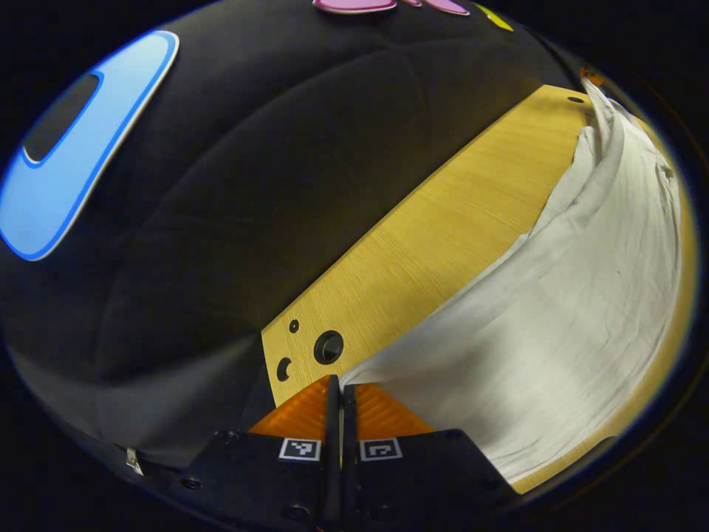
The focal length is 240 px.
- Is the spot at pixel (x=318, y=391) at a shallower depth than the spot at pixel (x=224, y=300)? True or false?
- true
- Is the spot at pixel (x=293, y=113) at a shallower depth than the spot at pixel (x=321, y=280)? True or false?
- true
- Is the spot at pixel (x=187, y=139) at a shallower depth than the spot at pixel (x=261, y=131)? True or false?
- true
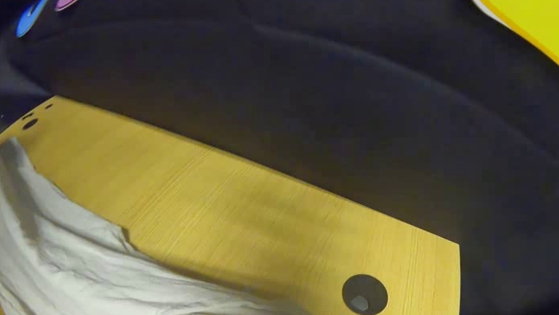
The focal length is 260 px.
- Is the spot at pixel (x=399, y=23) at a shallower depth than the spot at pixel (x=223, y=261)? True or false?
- true
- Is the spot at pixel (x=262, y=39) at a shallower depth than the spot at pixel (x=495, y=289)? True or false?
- true
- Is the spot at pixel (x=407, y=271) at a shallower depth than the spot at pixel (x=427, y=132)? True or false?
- false
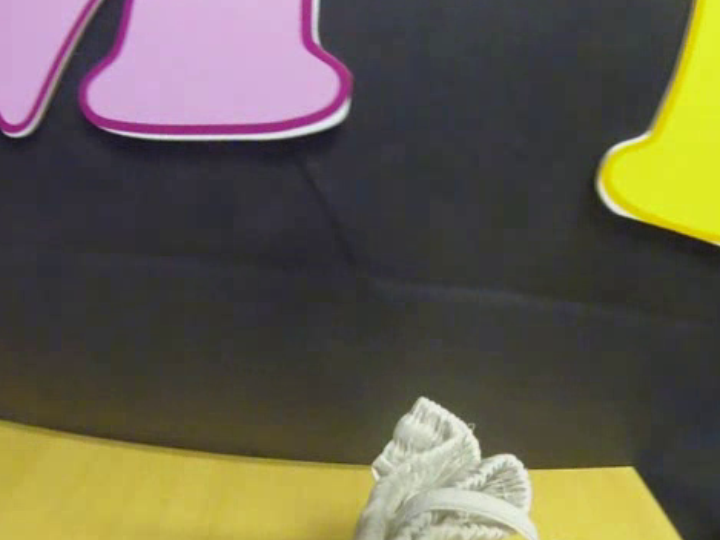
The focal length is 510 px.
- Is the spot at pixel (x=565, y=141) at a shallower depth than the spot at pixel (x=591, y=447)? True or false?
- true
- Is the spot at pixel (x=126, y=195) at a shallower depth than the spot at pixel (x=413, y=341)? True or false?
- true
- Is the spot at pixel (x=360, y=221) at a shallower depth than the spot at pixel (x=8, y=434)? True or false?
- true
